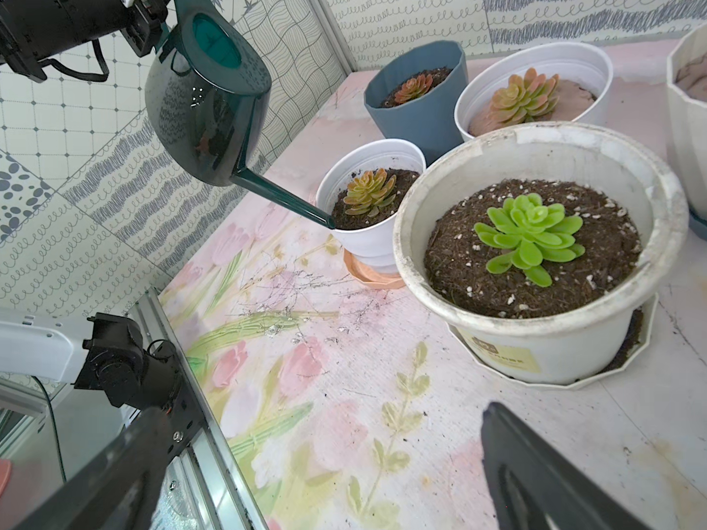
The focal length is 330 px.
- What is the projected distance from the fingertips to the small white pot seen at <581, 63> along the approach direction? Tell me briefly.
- About 11 inches, forward only.
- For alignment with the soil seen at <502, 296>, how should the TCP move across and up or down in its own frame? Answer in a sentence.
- Go 5 inches right and 2 inches down.
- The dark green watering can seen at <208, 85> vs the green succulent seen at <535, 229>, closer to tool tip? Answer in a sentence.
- The green succulent is nearest.
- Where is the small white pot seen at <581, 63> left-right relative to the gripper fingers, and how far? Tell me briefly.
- 10 inches right.
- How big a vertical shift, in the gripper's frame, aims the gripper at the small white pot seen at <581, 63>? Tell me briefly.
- 3 inches up.
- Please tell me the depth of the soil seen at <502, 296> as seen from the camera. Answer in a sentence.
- That's 9 inches.
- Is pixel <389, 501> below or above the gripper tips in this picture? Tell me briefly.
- In the picture, pixel <389, 501> is below the gripper tips.
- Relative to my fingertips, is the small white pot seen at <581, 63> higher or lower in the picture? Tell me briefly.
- In the picture, the small white pot seen at <581, 63> appears higher than the fingertips.
